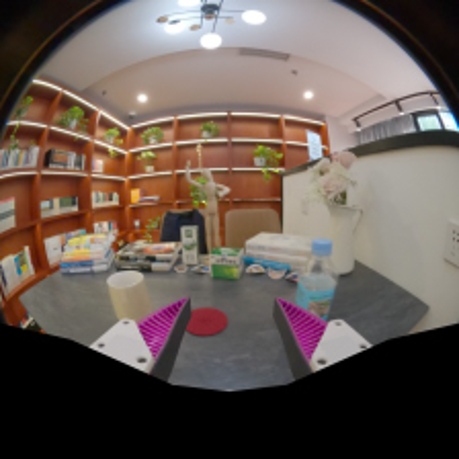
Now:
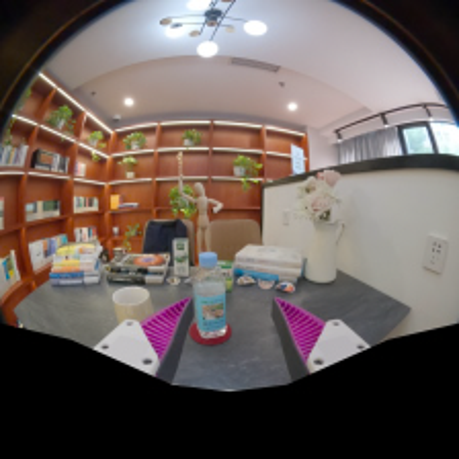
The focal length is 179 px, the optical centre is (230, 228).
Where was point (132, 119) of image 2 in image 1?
[147, 115]
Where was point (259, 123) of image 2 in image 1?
[277, 113]
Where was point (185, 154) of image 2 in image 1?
[204, 146]
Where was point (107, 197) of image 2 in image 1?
[127, 192]
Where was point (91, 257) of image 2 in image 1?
[101, 246]
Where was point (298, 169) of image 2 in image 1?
[314, 154]
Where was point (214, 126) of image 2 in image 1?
[231, 117]
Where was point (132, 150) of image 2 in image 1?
[150, 144]
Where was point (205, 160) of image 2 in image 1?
[225, 152]
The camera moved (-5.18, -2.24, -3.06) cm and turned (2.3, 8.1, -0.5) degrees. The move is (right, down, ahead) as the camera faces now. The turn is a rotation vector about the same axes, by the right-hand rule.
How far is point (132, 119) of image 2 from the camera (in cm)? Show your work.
Match in image 1: (147, 115)
Lens distortion: too large to triangulate
Depth ~ 209.9 cm
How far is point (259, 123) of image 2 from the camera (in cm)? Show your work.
Match in image 1: (277, 113)
Lens distortion: too large to triangulate
Depth ~ 242.3 cm
